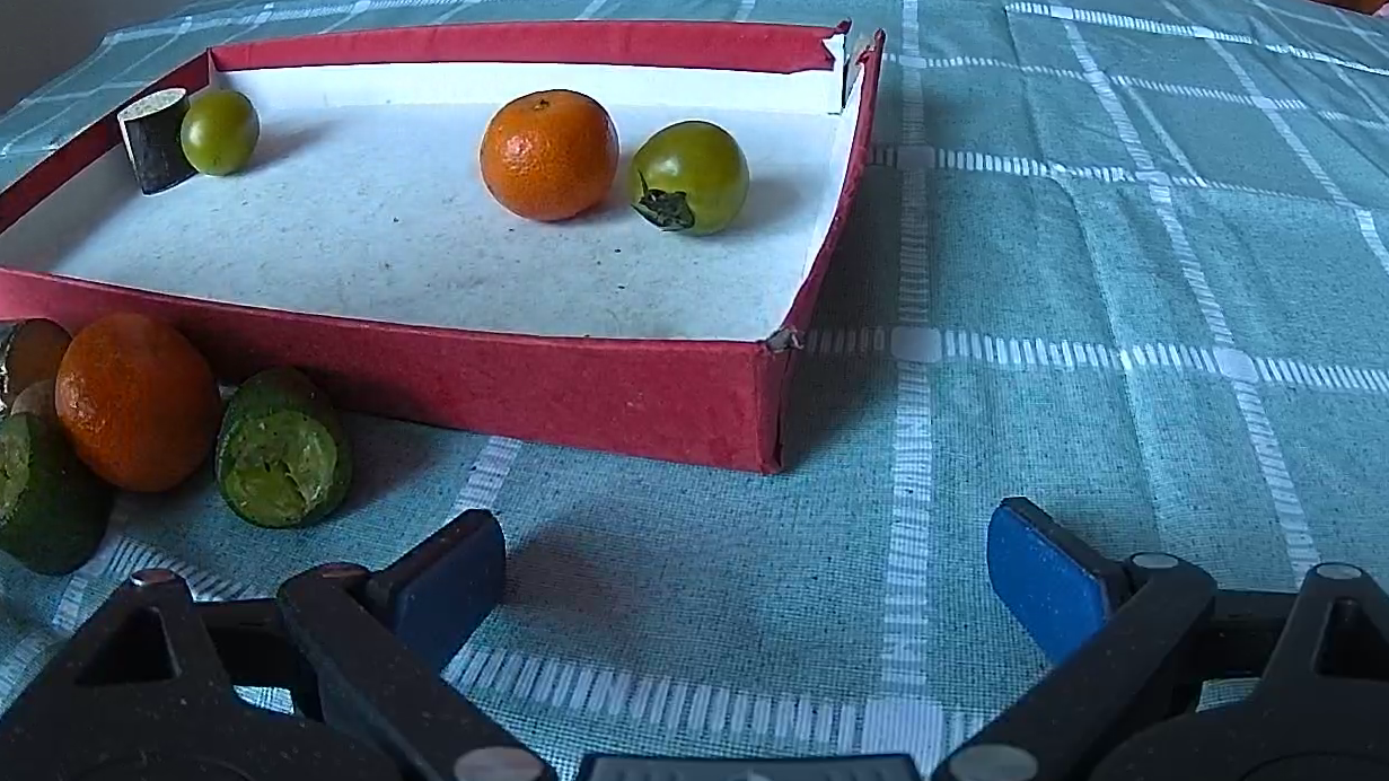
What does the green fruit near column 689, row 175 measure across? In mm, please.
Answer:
34 mm.
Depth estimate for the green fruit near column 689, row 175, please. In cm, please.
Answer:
22.9 cm.
